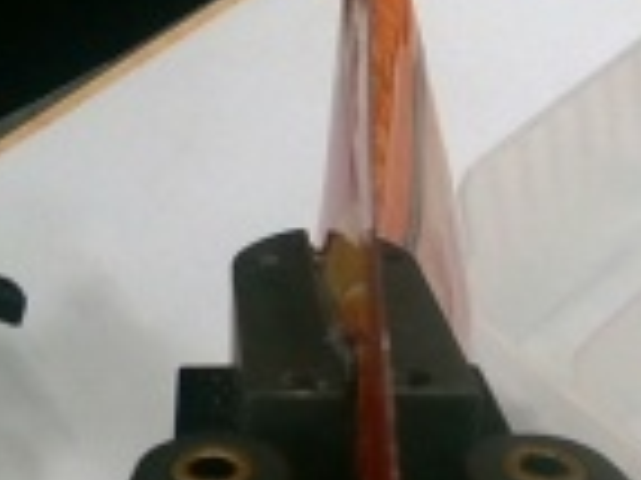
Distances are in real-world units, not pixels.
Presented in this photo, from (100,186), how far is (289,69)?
4.93 inches

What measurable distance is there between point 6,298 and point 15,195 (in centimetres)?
15.8

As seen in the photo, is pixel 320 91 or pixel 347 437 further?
pixel 320 91

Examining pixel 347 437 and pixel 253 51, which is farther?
pixel 253 51

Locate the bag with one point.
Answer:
[369, 56]

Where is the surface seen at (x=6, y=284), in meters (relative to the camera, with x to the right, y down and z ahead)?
(-0.130, 0.019, 0.394)

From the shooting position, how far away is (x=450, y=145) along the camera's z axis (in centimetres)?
48.6

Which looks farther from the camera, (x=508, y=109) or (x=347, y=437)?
(x=508, y=109)

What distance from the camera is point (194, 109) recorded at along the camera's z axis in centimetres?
54.8

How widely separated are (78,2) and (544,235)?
2.406 feet

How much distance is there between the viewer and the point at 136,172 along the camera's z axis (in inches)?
20.63

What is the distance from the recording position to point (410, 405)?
0.078 metres

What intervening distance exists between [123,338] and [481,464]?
0.396 m

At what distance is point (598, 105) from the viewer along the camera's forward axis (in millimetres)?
376

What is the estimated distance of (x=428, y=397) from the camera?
79 millimetres

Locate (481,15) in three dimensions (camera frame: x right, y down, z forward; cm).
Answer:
(8.7, -12.3, 54.6)

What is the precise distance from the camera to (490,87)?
19.93 inches

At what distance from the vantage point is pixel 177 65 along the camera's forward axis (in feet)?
1.896
